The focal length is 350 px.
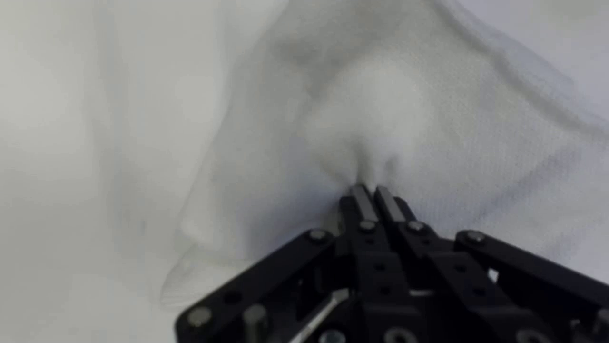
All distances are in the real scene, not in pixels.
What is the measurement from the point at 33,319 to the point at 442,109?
0.275m

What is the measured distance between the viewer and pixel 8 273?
215 mm

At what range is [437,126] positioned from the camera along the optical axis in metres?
0.165

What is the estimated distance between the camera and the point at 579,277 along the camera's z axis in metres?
0.104

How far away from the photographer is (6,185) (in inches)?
7.87

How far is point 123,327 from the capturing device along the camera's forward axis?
0.220 meters

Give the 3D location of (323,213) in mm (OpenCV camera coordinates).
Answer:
(8, 20, 176)

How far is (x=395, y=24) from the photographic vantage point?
15.8 cm

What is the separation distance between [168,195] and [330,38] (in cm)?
12.0

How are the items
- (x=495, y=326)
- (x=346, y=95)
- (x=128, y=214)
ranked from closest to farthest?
(x=495, y=326), (x=346, y=95), (x=128, y=214)

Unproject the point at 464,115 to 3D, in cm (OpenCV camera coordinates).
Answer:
(7.4, -2.7, 16.3)

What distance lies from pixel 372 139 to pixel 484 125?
0.173 feet

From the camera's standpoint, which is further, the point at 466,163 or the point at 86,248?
the point at 86,248

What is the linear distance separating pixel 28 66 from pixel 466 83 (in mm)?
218

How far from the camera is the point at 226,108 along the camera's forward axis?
0.587 feet

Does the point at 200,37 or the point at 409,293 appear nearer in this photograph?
the point at 409,293

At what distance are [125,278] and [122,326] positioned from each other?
35mm

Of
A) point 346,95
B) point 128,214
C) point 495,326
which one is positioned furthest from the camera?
point 128,214

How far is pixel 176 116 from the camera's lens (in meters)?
0.182

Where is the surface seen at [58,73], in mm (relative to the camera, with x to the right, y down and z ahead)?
(-128, -52, 180)

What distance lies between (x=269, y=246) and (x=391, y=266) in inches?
3.69

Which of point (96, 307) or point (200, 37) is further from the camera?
point (96, 307)

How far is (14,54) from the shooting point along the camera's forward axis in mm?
179
